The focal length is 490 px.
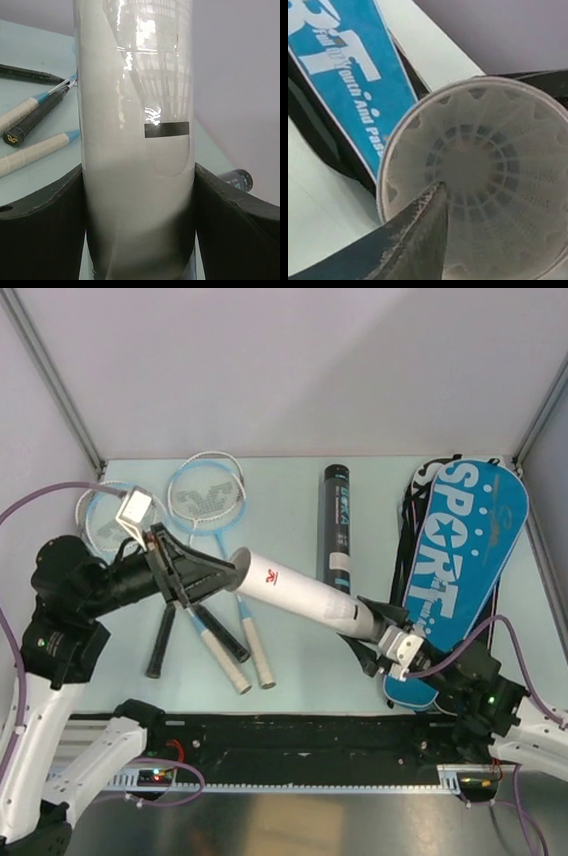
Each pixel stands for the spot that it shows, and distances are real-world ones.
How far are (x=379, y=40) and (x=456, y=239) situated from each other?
600 mm

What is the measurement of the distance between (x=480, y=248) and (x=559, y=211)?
0.03m

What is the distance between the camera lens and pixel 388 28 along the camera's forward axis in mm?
754

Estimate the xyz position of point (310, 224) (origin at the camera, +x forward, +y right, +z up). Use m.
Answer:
(0.559, -0.124, -0.090)

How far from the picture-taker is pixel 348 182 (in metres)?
0.61

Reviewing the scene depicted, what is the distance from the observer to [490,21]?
2.944ft

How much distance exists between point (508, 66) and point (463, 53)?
0.10 metres

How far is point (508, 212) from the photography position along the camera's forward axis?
0.16 metres

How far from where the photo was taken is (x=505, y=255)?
0.15 meters

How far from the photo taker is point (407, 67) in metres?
0.76

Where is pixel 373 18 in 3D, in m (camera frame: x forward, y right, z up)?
(0.750, -0.078, 0.180)

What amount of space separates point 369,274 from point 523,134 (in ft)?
0.27

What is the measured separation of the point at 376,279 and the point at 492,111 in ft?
0.27

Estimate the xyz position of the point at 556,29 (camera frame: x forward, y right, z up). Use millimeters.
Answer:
(849, 227, 196)

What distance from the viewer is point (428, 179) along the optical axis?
0.16 m

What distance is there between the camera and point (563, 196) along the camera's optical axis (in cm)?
15.2

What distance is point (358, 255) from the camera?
0.305 ft

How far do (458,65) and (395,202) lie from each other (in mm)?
721
